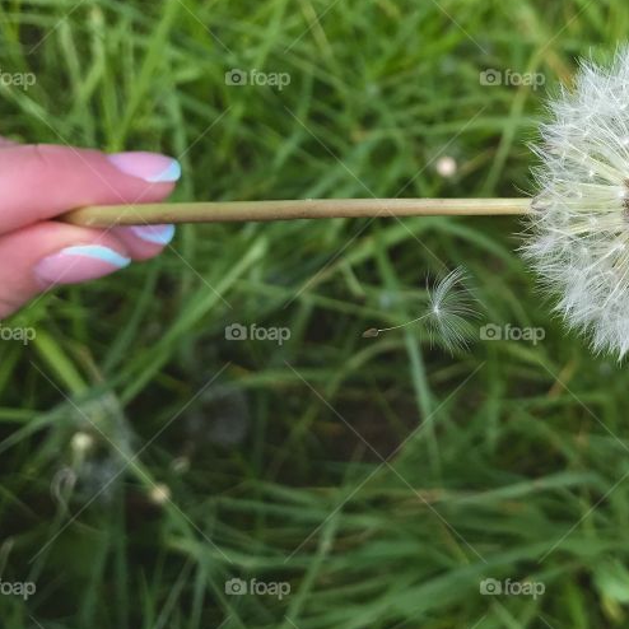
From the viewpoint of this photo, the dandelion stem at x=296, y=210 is 19.2 centimetres away.
